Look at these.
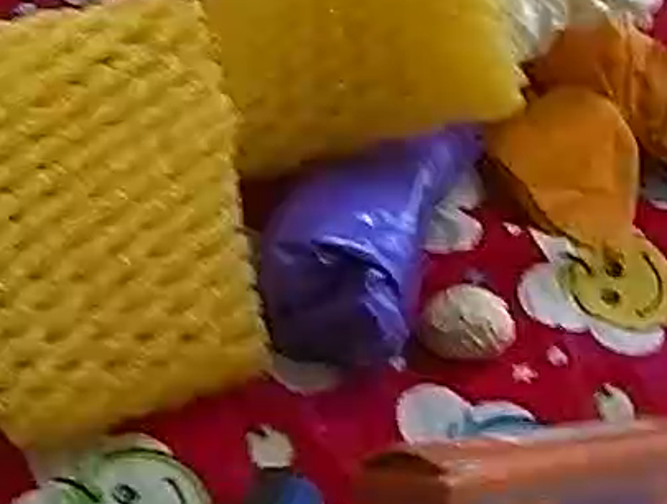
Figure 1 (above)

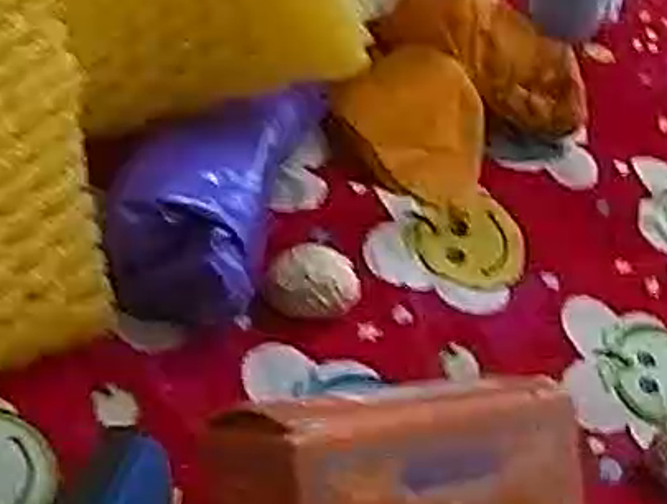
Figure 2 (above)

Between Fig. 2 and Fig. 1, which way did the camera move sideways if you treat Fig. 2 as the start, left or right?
left

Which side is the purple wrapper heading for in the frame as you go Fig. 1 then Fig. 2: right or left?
left

